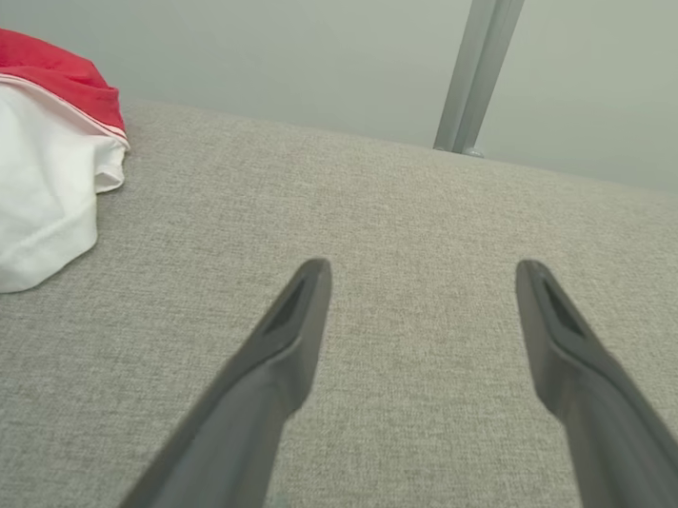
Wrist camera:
the spot at (18, 100) camera range: 24.0 cm
depth of the spot at (458, 416): 18.4 cm
the spot at (359, 29) depth estimate: 62.0 cm
distance between the spot at (297, 484) and the spot at (359, 29): 60.0 cm
the spot at (261, 27) to the spot at (153, 237) dist: 48.3 cm
depth of the spot at (261, 27): 62.9 cm
